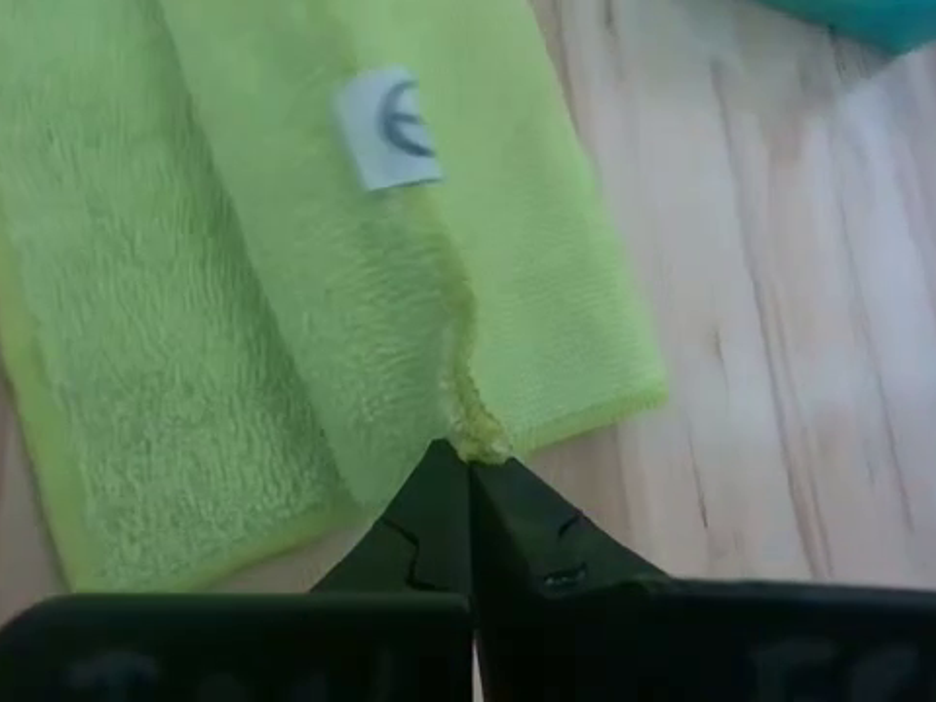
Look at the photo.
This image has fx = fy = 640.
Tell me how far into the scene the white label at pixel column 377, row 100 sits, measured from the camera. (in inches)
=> 5.0 in
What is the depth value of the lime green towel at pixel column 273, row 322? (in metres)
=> 0.135 m
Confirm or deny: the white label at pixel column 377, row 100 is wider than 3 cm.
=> no
